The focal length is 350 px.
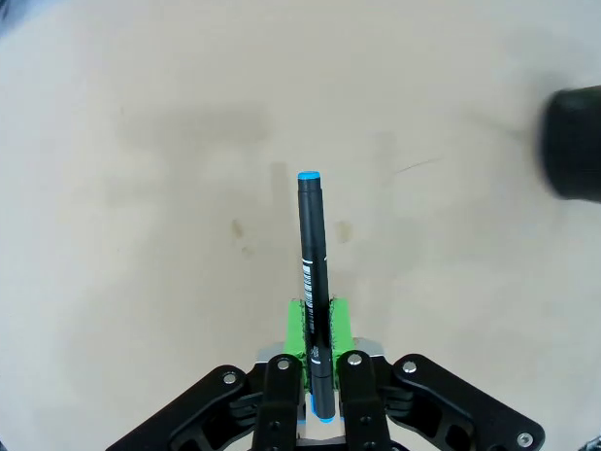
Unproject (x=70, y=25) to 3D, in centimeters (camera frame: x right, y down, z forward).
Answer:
(-13.7, -11.9, 15.3)

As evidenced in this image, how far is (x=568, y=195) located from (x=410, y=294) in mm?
135

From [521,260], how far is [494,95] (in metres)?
0.11

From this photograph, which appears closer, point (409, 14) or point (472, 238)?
point (409, 14)

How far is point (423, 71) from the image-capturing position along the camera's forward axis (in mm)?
179

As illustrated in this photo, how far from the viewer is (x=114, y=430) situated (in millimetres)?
207

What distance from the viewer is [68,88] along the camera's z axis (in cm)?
16.2

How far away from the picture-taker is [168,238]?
0.19 metres

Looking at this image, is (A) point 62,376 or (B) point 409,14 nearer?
(B) point 409,14

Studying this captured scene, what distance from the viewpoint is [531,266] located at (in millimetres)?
214

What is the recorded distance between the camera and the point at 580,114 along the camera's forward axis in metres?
0.16

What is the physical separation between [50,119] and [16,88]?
0.04 m

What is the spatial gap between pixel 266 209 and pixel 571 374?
1.072ft

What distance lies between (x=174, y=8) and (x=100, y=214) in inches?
4.83

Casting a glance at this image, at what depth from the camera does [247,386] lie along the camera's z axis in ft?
0.33

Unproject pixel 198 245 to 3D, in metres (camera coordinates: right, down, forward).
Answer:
(-0.056, 0.011, 0.188)

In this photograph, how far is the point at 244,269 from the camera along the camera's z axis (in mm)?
194

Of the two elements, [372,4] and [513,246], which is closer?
[372,4]

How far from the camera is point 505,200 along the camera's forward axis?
0.661ft

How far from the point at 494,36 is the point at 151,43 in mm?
206

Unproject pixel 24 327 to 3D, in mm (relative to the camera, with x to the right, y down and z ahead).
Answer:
(-194, 71, 186)
